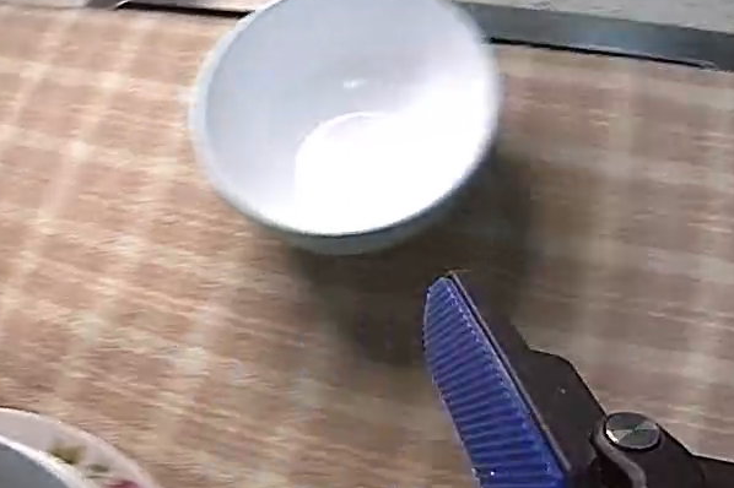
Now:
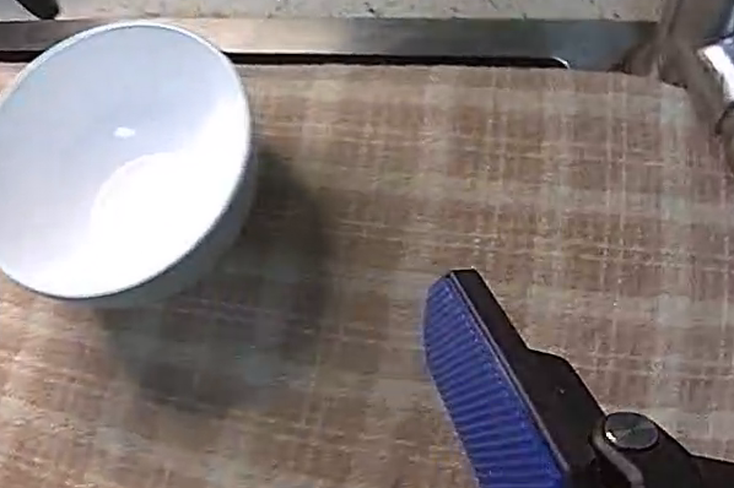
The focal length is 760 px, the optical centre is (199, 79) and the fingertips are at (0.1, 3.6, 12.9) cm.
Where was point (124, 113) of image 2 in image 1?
[355, 65]
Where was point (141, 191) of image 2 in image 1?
[358, 144]
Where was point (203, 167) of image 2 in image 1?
[439, 122]
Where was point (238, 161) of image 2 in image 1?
[483, 117]
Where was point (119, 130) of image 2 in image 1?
[348, 81]
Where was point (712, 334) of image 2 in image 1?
out of view
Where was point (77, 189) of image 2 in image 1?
[292, 137]
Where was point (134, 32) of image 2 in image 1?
out of view
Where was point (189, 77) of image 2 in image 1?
[428, 35]
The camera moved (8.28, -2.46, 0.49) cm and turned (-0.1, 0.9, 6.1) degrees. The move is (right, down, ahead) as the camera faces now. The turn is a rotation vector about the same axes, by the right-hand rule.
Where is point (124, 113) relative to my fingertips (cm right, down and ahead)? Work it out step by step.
Same point in image 1: (355, 65)
Lens distortion: small
With the camera's turn undone = (355, 65) rotated by (0.1, -0.9, -6.1) degrees = (340, 48)
Disparity in x = 340 - 124 = 216 px
Pixels from centre = 340 - 199 = 141 px
Depth = (focal length * move right - pixels from centre * move ahead) / disparity = (760 * 8.28 - 141 * 0.49) / 216 = (6292.8 - 69.09) / 216 = 6223.71 / 216 = 28.8 cm
Right of the camera = (x - centre x) * depth / focal length = (124 - 199) * 28.8 / 760 = -2.8 cm
Down from the camera = (y - centre y) * depth / focal length = (113 - 79) * 28.8 / 760 = 1.3 cm
From the fingertips = (right, down, depth) - fingertips = (-2.8, 1.3, 28.8) - (0.1, 3.6, 12.9) = (-2.9, -2.3, 15.9) cm
Is that point where the fingertips would close? no
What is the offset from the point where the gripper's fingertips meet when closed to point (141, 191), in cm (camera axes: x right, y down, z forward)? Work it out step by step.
Same point in image 1: (358, 144)
Lens distortion: small
With the camera's turn undone = (358, 144) rotated by (0.1, -0.9, -6.1) degrees = (351, 126)
Disparity in x = 351 - 141 = 210 px
Pixels from centre = 351 - 199 = 152 px
Depth = (focal length * move right - pixels from centre * move ahead) / disparity = (760 * 8.28 - 152 * 0.49) / 210 = (6292.8 - 74.48) / 210 = 6218.32 / 210 = 29.6 cm
Right of the camera = (x - centre x) * depth / focal length = (141 - 199) * 29.6 / 760 = -2.3 cm
Down from the camera = (y - centre y) * depth / focal length = (191 - 79) * 29.6 / 760 = 4.4 cm
From the fingertips = (right, down, depth) - fingertips = (-2.3, 4.4, 29.6) - (0.1, 3.6, 12.9) = (-2.4, 0.8, 16.7) cm
Is that point where the fingertips would close? no
